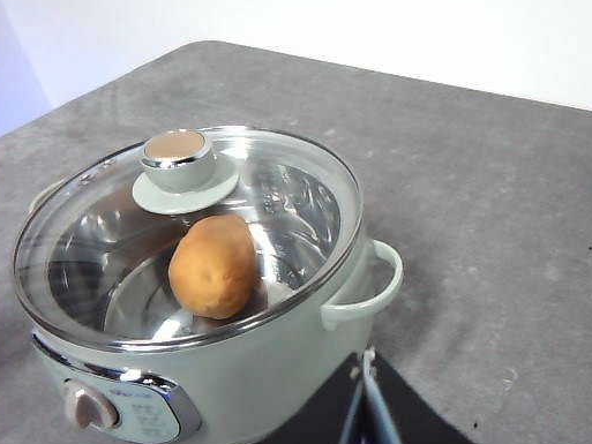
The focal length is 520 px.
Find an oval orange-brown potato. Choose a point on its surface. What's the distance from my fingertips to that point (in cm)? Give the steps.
Where the fingertips would meet: at (364, 365), depth ≈ 13.4 cm
Oval orange-brown potato: at (214, 264), depth ≈ 38.6 cm
Ahead = object depth - fingertip depth = 38.6 - 13.4 = 25.2 cm
Right of the fingertips ≈ -11.1 cm
Down from the fingertips ≈ -2.6 cm
Distance = sqrt(ahead^2 + right^2 + down^2) = sqrt(25.2^2 + (-11.1)^2 + (-2.6)^2) = 27.7 cm
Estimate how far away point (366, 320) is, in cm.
39.9
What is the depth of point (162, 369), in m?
0.30
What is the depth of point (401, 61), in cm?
83.4
